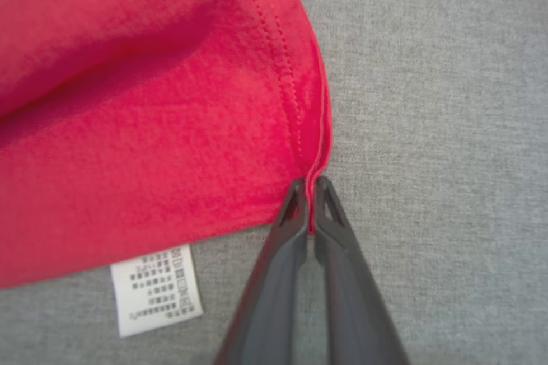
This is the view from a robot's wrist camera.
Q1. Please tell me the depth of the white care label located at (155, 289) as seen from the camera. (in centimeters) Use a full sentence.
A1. In camera coordinates, the white care label located at (155, 289) has a depth of 8.9 centimeters.

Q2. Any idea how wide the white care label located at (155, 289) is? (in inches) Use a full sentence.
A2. A gripper closing on the white care label located at (155, 289) needs an opening of about 1.0 inches.

